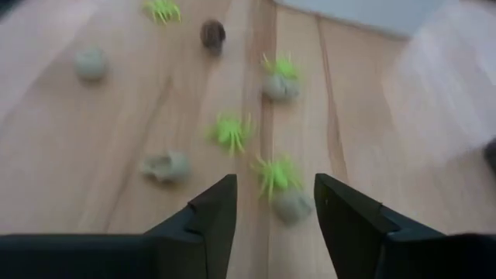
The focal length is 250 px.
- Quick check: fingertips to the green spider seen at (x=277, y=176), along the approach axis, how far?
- 29 millimetres
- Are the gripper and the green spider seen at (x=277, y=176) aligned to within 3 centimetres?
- yes
